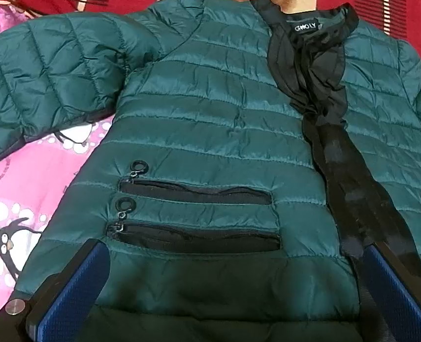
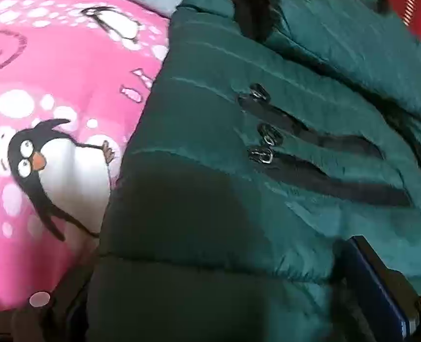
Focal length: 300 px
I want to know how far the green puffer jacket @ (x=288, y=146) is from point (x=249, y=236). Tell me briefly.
Looks like 0.068 metres.

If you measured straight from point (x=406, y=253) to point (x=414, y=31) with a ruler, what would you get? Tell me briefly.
Around 0.542 metres, point to point.

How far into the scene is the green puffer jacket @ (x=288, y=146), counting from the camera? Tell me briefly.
0.151 metres.

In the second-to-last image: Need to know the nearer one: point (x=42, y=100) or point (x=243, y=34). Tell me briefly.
Point (x=42, y=100) is nearer the lens.

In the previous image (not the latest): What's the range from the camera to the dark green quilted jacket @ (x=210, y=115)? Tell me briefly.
The dark green quilted jacket @ (x=210, y=115) sits about 0.294 metres away.

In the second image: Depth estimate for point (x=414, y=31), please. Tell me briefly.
0.447 metres or so.

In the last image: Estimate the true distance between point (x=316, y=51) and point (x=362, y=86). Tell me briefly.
About 0.058 metres apart.

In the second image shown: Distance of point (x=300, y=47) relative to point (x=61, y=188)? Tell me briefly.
Close to 0.198 metres.

